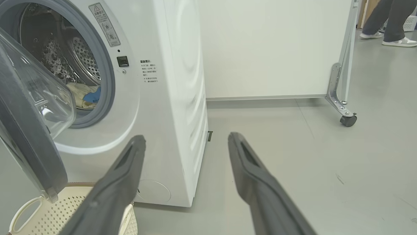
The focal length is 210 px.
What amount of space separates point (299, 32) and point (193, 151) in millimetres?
716

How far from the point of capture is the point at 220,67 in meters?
1.038

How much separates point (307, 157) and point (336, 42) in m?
0.541

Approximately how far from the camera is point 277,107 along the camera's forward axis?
3.708 ft

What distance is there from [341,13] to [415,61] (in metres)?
1.067

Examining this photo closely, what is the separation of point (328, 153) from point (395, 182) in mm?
197

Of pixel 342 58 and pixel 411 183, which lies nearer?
pixel 411 183

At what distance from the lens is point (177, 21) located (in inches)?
17.85

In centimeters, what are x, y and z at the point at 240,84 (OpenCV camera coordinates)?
(15.7, -16.5, 108.5)

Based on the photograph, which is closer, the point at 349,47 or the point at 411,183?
the point at 411,183

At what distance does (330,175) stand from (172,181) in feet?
1.716

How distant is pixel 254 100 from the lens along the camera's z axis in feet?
3.918

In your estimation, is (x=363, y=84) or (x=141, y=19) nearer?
(x=141, y=19)

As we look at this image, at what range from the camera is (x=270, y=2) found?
2.914 feet

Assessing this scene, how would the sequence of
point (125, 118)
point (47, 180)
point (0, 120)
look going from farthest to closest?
point (125, 118)
point (47, 180)
point (0, 120)

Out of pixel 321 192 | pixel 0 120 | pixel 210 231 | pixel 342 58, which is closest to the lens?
pixel 0 120

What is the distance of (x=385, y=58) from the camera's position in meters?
1.615

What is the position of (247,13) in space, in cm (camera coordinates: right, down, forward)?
(16.5, -44.6, 91.0)

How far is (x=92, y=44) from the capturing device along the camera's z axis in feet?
1.287

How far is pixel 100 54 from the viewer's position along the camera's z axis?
40.3cm

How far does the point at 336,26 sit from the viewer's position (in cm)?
93.4

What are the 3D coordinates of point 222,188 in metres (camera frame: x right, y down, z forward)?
(0.042, 0.233, 0.700)

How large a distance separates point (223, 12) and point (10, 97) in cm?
87.6
